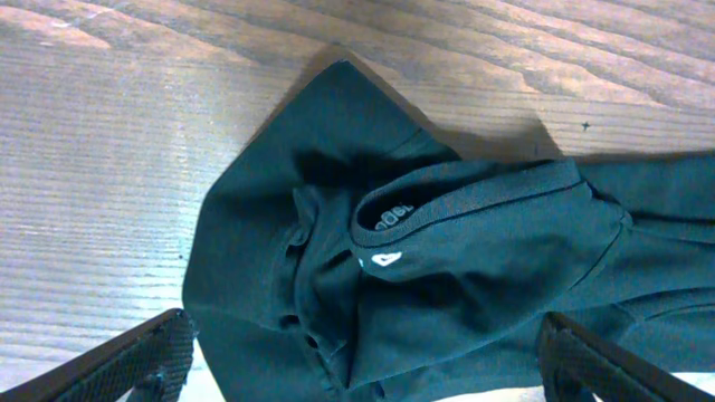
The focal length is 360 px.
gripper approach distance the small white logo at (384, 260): 95 mm.
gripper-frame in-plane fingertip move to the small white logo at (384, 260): Right by 14 mm, down by 45 mm.
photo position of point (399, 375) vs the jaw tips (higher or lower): Lower.
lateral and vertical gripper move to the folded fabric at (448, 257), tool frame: Right by 51 mm, down by 48 mm.
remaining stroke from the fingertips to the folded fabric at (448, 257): 103 mm.
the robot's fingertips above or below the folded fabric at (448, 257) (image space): Below.
